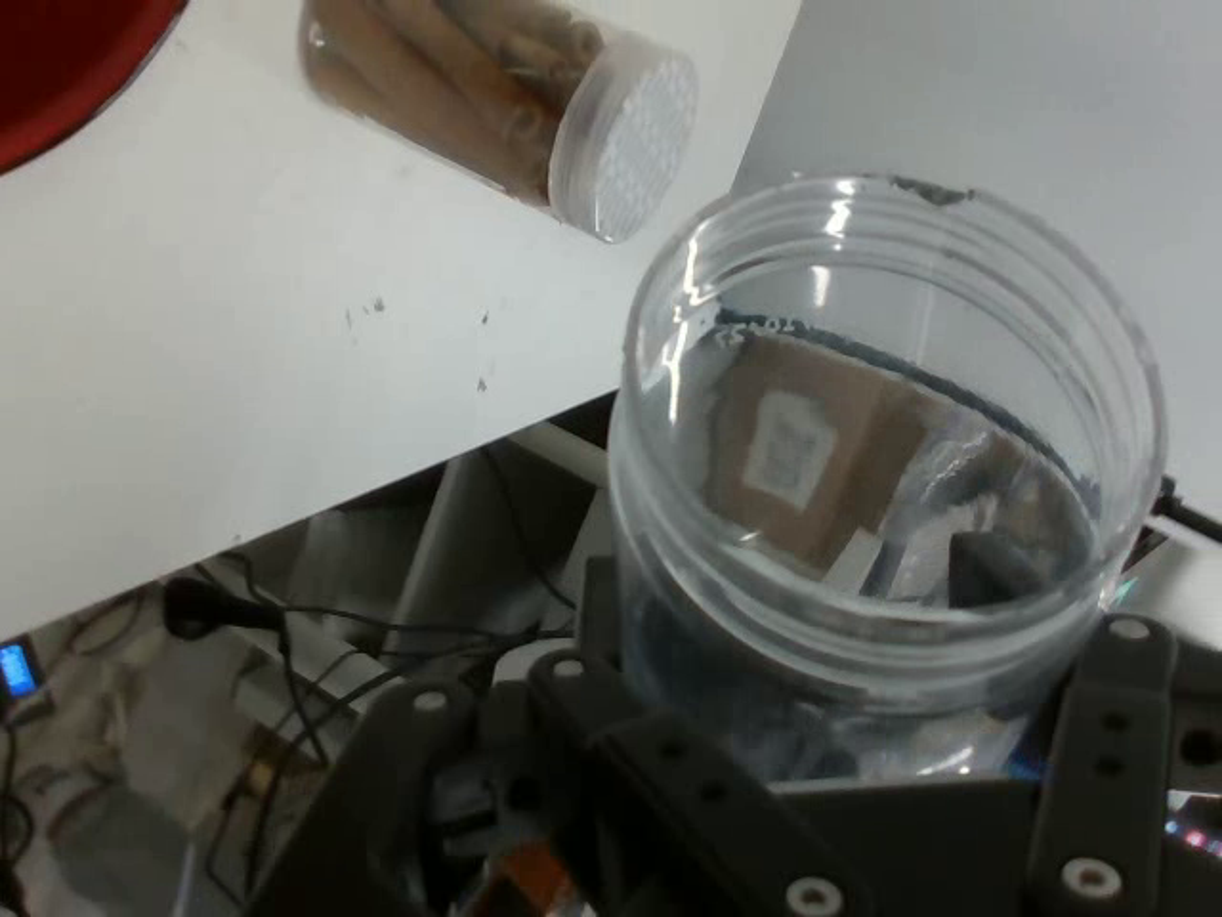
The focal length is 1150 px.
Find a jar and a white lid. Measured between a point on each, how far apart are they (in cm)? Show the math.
Jar: at (566, 109), depth ≈ 35.3 cm
White lid: at (625, 128), depth ≈ 35.4 cm
Gap across the image ≈ 1.9 cm
Depth gap = 35.4 - 35.3 = 0.1 cm
Straight-line distance = √(gap across the image² + depth gap²) = √(1.9² + 0.1²) = 1.9 cm
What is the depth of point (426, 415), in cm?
59.0
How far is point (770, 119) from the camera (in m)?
0.964
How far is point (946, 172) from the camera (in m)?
0.907
